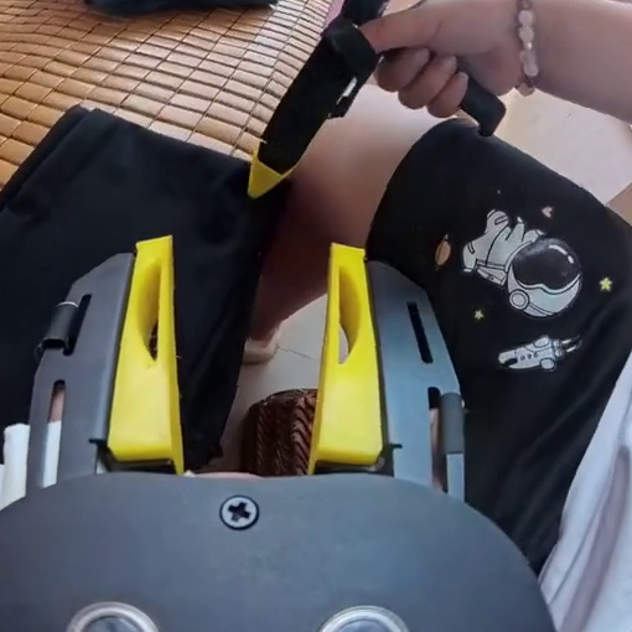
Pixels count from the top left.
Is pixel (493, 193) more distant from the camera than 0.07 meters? yes
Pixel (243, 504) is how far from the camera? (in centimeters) Looks like 5.3 centimeters.
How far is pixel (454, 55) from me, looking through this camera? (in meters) It's about 0.148 meters away.
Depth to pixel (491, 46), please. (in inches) Around 5.5 inches.
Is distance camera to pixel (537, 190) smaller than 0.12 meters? no
